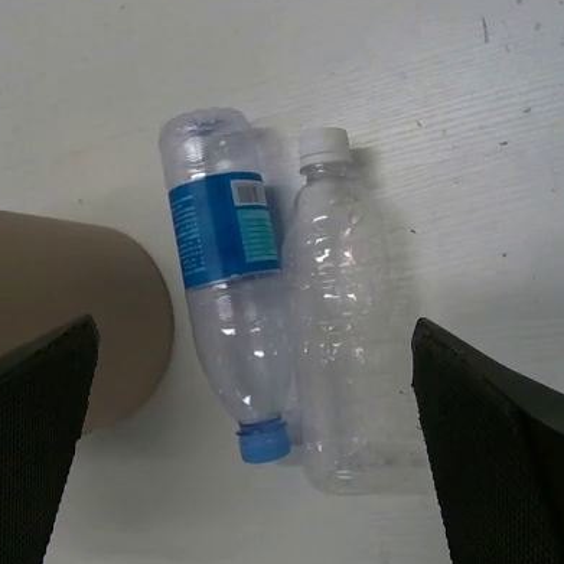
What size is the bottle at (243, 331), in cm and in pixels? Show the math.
True size ≈ 22.6 cm
Edge pixels: (202, 110), (267, 460)
Size in the image = √((267 - 202)² + (460 - 110)²) = 356 px
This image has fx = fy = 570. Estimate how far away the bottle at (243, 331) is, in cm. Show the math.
Distance from the camera = focal length × true size / size in the image = 570 × 22.6 / 356 = 36.2 cm
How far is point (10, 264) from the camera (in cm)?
31.2
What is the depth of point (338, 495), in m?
0.377
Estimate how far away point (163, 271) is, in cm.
43.6
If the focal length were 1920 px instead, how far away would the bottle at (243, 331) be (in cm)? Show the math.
Distance from the camera = focal length × true size / size in the image = 1920 × 22.6 / 356 = 121.9 cm
